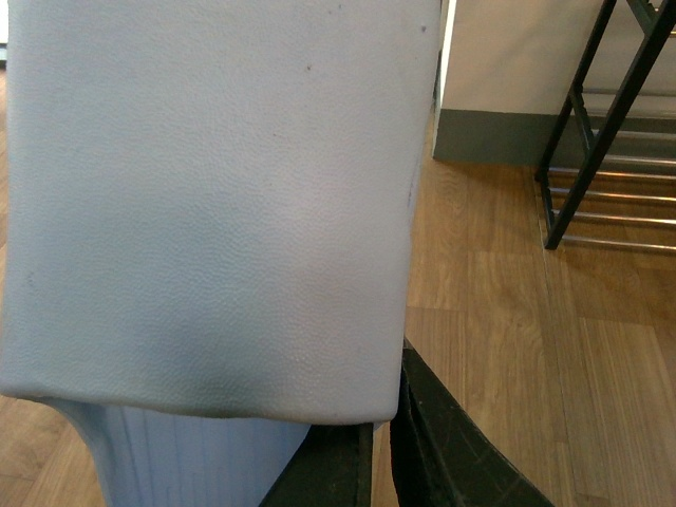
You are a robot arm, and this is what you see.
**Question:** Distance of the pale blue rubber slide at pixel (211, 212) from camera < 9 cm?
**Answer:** yes

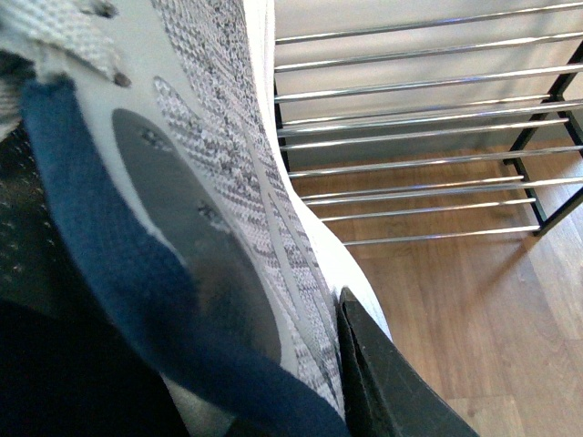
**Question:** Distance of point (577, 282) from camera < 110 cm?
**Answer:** yes

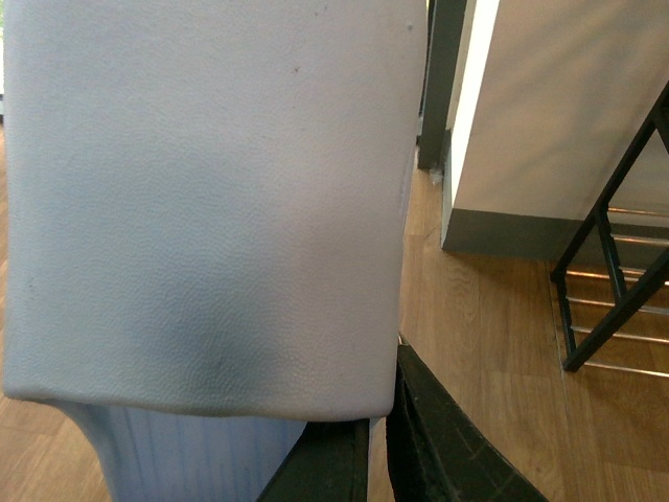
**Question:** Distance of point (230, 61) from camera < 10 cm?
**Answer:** yes

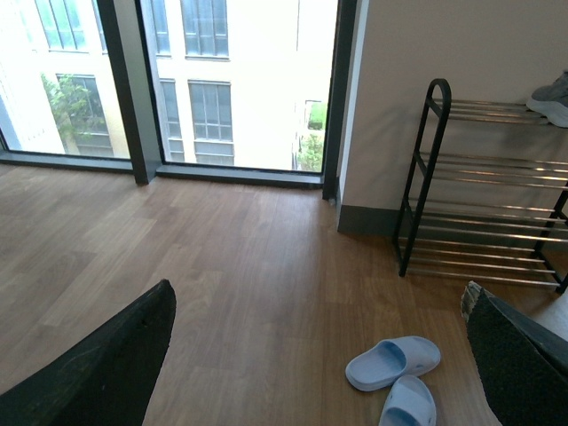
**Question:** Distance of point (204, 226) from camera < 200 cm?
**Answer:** yes

